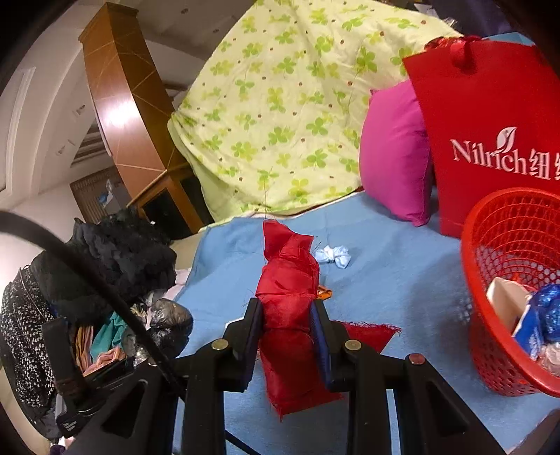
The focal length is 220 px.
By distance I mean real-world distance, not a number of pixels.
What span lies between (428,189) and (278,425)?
0.517m

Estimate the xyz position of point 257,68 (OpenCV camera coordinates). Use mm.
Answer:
(-134, -927, 829)

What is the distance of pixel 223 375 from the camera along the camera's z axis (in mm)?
65

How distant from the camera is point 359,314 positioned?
29.6 cm

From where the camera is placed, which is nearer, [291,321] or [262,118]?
[291,321]

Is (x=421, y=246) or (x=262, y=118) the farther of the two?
(x=262, y=118)

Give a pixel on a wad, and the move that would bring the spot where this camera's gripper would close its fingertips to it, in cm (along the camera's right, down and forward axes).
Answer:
[333, 256], offset (9.8, -1.7, 29.1)

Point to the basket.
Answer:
[490,287]

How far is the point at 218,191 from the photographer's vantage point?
1.180m

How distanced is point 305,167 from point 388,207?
55.5 cm

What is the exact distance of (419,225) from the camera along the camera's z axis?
1.315 ft

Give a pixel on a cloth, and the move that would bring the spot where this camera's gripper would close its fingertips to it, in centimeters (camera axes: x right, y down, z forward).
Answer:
(287,301), offset (0.1, -0.5, -1.1)

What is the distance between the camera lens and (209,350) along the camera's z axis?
73 millimetres

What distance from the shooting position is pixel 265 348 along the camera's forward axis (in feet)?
0.350

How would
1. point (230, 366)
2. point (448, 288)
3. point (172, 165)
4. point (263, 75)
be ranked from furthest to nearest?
point (172, 165)
point (263, 75)
point (448, 288)
point (230, 366)

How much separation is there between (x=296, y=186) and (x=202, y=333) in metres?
0.717

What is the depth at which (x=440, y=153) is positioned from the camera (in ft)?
0.819

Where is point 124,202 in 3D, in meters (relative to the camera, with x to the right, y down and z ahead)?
(-3.150, -0.865, 3.355)

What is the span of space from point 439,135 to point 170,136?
1.331m

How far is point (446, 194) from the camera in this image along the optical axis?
0.284m
